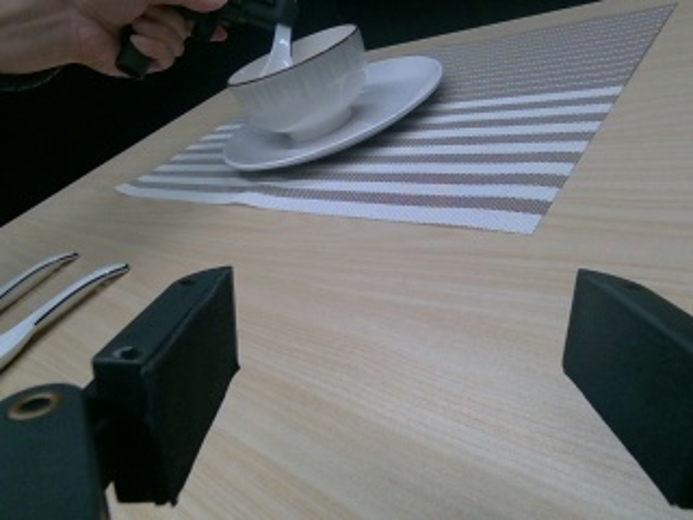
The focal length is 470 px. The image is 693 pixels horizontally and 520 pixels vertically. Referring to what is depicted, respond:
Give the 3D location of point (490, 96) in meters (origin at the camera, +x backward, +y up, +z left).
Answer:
(-0.345, 0.121, -0.106)

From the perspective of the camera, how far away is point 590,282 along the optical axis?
0.288 feet

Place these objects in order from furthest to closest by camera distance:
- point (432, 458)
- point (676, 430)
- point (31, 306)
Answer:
point (31, 306)
point (432, 458)
point (676, 430)

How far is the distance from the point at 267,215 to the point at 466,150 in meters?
0.137

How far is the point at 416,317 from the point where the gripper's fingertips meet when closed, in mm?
81

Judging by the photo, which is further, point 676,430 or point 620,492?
point 620,492

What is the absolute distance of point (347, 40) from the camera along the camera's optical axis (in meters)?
0.341

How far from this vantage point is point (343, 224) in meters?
0.273

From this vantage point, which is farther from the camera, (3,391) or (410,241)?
(3,391)

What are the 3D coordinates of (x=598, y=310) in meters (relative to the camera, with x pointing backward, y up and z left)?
(-0.086, -0.009, -0.047)

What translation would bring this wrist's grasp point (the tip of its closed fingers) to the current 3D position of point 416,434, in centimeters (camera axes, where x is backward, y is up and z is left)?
(-3.6, -4.9, -1.2)

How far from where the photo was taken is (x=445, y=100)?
0.370 metres

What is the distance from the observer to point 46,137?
2.284 feet

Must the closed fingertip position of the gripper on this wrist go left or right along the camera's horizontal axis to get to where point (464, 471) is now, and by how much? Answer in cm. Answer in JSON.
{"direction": "right", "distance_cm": 2.3}

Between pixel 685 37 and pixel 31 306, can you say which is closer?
pixel 685 37

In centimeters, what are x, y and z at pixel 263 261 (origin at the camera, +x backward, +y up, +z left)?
(-27.4, -0.1, 4.8)

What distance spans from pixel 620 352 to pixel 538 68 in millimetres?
332

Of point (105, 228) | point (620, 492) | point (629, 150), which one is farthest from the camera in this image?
point (105, 228)

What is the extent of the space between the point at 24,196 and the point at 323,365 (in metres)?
0.691

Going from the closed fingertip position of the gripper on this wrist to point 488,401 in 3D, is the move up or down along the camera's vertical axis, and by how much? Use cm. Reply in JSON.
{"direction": "down", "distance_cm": 3.8}

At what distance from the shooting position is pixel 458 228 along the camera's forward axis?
228mm

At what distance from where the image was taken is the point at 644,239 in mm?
178

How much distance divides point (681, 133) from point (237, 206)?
27.6 cm

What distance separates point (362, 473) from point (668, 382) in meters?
0.099

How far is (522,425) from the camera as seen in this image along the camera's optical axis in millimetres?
137

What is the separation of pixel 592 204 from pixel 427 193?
0.286 ft

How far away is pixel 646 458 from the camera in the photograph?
7.3 cm
